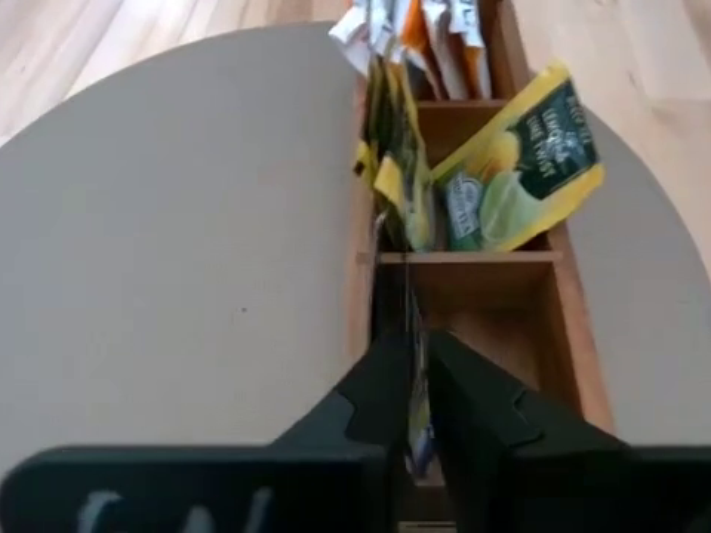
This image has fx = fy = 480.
In this image, the depth of the surface at (194, 64) is roughly 0.30 meters.
Looking through the camera, the surface at (523, 222) is about 0.17 meters away.
Measured in 3D, the distance from the surface at (150, 173) to the surface at (194, 64) is 0.09 meters.
From where the picture was taken, the surface at (668, 169) is about 0.24 meters away.
Checking the surface at (230, 265) against the surface at (385, 409), the farther from the camera turns out to be the surface at (230, 265).
Of the surface at (390, 172) and the surface at (150, 173), the shallower in depth is the surface at (390, 172).
